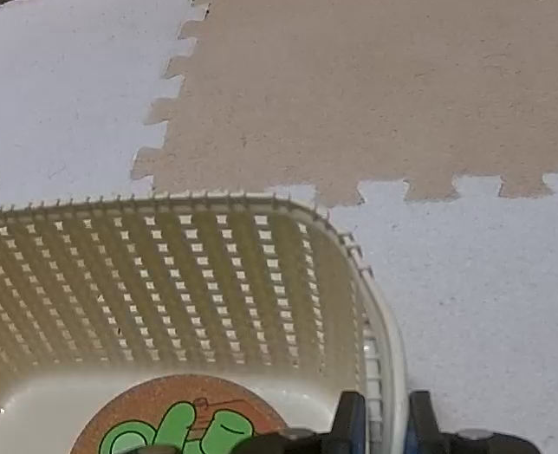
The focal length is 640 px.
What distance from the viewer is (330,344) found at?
0.226 meters

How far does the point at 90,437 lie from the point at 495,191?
0.225 m

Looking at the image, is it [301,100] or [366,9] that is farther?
[366,9]

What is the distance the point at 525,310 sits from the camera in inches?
10.46

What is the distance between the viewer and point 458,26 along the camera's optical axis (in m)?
0.418

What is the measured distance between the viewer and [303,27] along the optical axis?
44.2 cm

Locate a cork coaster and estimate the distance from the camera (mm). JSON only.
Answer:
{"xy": [168, 425], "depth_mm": 244}

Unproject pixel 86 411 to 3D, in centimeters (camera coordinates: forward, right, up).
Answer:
(26.3, -8.5, -7.8)

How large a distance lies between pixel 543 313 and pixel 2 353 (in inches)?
9.45

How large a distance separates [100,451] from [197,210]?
4.56 inches

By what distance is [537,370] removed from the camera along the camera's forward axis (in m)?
0.246

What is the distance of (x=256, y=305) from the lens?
0.222 meters

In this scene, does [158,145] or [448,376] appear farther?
[158,145]

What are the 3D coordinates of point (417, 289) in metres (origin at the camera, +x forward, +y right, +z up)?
(0.283, 0.062, -0.028)

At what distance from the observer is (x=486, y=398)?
0.794ft

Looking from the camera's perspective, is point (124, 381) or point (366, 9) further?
point (366, 9)

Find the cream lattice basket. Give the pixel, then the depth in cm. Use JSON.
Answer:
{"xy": [99, 278], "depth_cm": 22.0}

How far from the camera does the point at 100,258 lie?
21.2cm

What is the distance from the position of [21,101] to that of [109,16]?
0.362ft
